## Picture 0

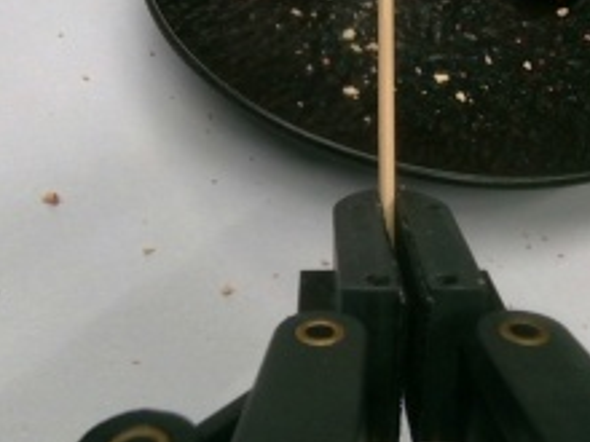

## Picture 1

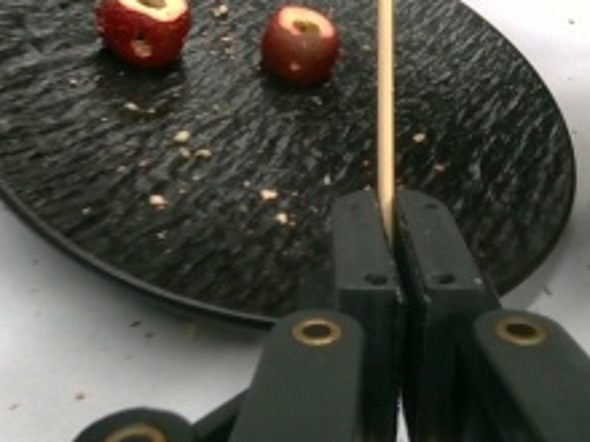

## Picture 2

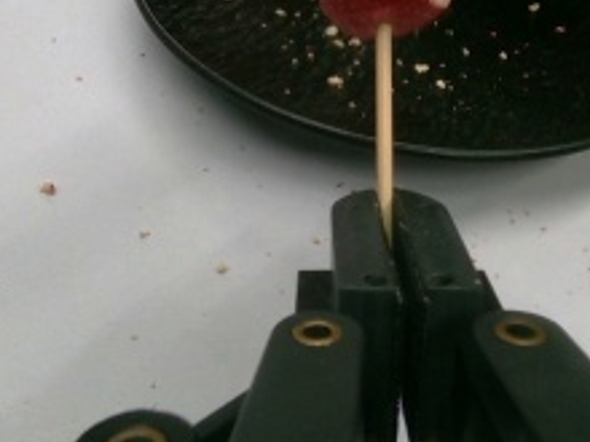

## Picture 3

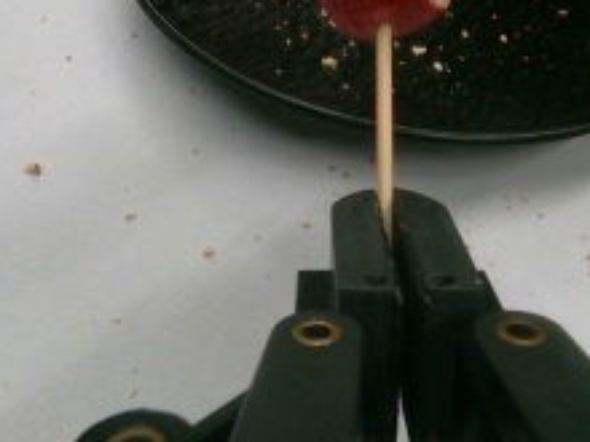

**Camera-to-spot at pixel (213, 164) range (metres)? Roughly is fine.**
0.17m

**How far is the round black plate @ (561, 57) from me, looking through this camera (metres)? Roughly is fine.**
0.19m

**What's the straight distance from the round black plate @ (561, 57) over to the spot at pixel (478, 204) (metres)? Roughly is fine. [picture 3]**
0.07m

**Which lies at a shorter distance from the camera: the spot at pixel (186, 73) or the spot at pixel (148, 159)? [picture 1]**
The spot at pixel (148, 159)

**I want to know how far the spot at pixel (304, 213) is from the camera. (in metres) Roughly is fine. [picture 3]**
0.16m

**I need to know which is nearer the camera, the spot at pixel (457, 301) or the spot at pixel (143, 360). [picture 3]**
The spot at pixel (457, 301)

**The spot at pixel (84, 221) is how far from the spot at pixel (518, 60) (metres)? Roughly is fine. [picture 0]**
0.15m

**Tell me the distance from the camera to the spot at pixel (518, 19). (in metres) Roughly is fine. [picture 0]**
0.21m

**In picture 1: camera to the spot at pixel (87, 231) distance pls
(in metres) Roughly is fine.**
0.14m

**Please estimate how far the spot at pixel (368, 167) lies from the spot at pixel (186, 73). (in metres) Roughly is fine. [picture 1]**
0.07m

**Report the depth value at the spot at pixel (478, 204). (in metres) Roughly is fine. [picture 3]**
0.17m

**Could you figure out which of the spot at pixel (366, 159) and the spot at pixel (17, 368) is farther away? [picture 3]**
The spot at pixel (366, 159)

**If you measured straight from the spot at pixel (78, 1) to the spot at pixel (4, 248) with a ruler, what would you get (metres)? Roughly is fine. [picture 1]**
0.10m

